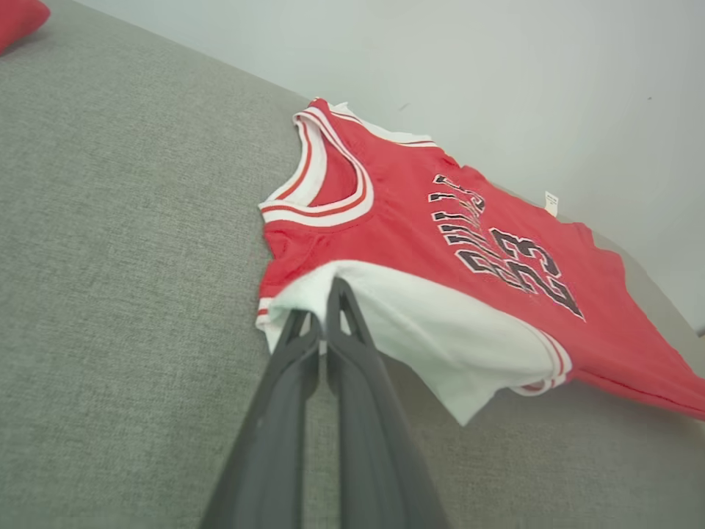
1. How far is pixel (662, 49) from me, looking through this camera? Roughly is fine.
~59cm
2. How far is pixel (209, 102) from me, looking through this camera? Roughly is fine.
~29cm
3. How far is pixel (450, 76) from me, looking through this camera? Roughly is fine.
~58cm
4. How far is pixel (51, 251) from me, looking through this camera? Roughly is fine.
~15cm
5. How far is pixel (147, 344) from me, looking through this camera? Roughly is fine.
~15cm
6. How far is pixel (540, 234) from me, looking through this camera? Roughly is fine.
~42cm
